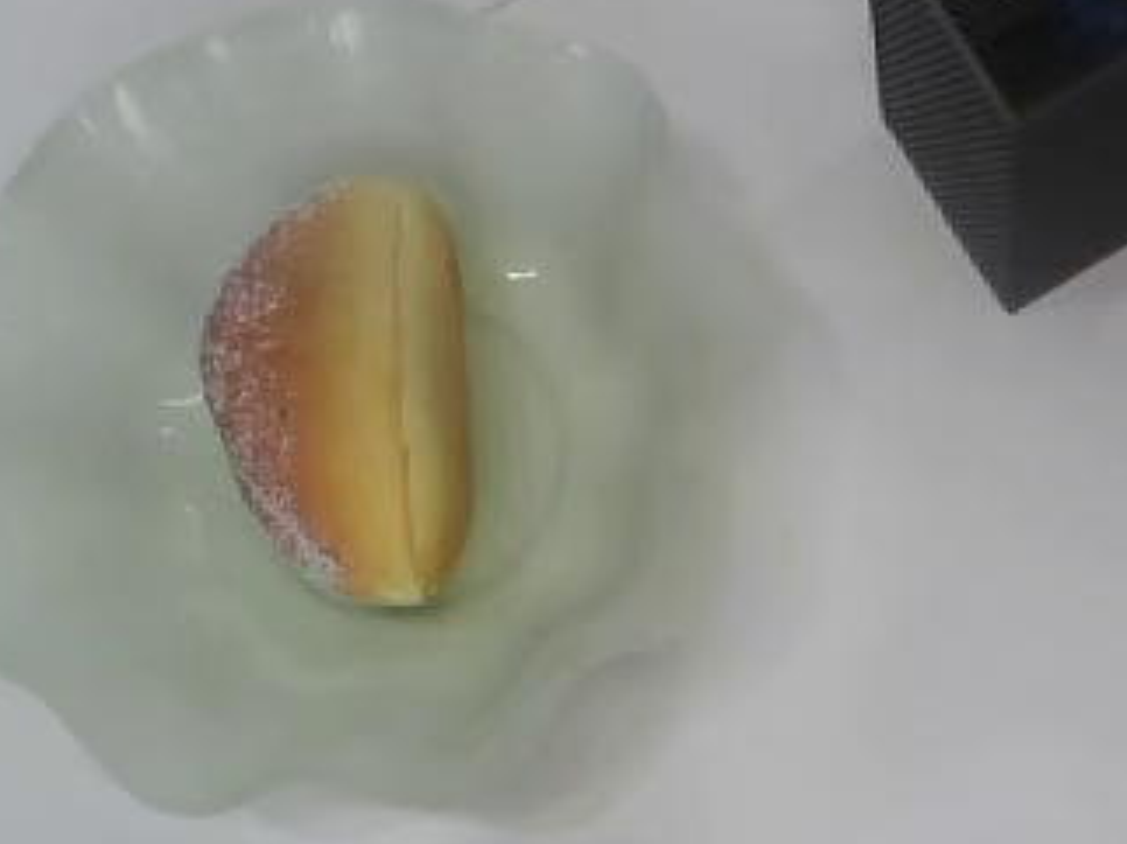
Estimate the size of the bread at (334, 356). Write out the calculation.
Actual size ≈ 10.6 cm
Edge pixels: (328, 191), (344, 597)
Apparent size = √((344 − 328)² + (597 − 191)²) = 406 px
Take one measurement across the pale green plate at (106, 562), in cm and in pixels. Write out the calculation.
Actual size ≈ 20.7 cm
Edge pixels: (324, 6), (345, 794)
Apparent size = √((345 − 324)² + (794 − 6)²) = 788 px
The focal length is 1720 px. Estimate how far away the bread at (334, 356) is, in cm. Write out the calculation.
Depth = focal length × actual size / apparent size = 1720 × 10.6 / 406 = 44.9 cm
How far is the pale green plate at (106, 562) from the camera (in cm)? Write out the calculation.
Depth = focal length × actual size / apparent size = 1720 × 20.7 / 788 = 45.2 cm
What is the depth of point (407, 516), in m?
0.424
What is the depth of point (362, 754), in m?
0.465
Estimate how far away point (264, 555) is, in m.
0.477
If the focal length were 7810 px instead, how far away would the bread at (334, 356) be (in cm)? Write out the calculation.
Depth = focal length × actual size / apparent size = 7810 × 10.6 / 406 = 203.9 cm
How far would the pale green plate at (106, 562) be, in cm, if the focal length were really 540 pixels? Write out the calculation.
Depth = focal length × actual size / apparent size = 540 × 20.7 / 788 = 14.2 cm
